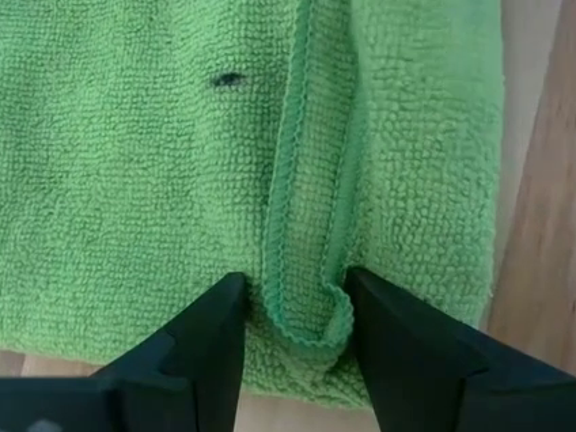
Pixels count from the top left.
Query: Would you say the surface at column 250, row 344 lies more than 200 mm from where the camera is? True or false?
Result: false
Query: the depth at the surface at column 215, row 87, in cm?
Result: Roughly 11.6 cm.
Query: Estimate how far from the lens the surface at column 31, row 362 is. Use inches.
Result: The surface at column 31, row 362 sits about 5.4 in away.
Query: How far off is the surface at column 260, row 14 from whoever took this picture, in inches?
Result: That's 4.5 in.
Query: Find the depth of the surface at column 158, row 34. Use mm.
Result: I'd say 127 mm.
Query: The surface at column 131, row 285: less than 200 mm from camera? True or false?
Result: true
